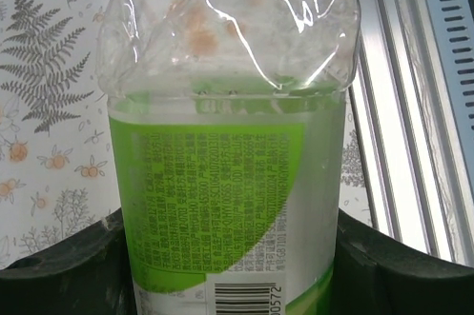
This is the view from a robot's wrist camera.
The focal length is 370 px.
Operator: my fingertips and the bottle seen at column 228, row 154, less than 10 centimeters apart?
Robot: yes
